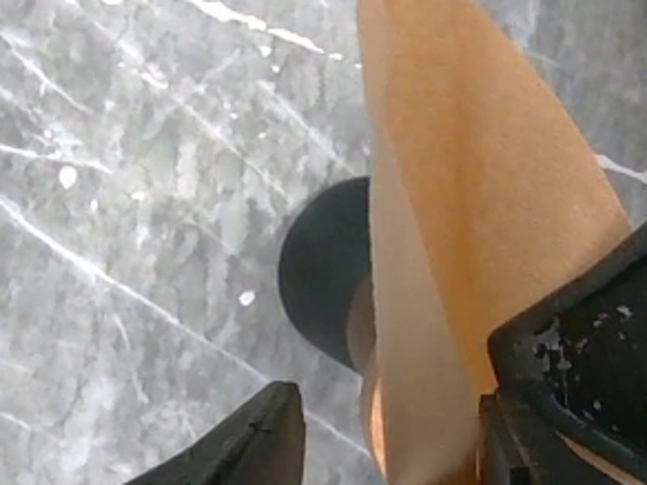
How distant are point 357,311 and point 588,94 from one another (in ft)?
0.605

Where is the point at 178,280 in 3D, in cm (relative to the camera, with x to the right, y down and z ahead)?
(-6.3, 1.7, 39.8)

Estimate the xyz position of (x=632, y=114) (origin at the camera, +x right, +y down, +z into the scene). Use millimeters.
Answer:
(161, -67, 443)

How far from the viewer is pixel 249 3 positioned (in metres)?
0.370

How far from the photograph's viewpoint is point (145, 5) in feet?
1.177

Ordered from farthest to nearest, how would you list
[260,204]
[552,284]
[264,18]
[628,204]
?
[628,204] → [260,204] → [264,18] → [552,284]

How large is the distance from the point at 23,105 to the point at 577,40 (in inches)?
9.95

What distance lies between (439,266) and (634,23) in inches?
12.98

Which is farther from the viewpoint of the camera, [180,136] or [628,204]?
[628,204]

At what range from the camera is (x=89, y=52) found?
358mm

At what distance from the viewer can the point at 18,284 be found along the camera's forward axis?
1.237ft

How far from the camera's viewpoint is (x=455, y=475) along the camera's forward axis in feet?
0.498

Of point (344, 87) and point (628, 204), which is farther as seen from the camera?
point (628, 204)

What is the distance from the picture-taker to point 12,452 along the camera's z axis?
1.306 ft

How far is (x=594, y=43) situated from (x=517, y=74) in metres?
0.298

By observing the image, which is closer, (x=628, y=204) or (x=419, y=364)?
(x=419, y=364)

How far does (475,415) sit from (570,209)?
0.129 feet

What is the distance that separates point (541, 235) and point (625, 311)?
2.6 cm

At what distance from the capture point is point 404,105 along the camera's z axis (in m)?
0.153

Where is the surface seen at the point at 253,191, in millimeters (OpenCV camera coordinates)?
(-30, -22, 395)

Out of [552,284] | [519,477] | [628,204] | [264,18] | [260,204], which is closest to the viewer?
[519,477]

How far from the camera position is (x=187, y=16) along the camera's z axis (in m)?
0.365

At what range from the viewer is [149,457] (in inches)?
16.49
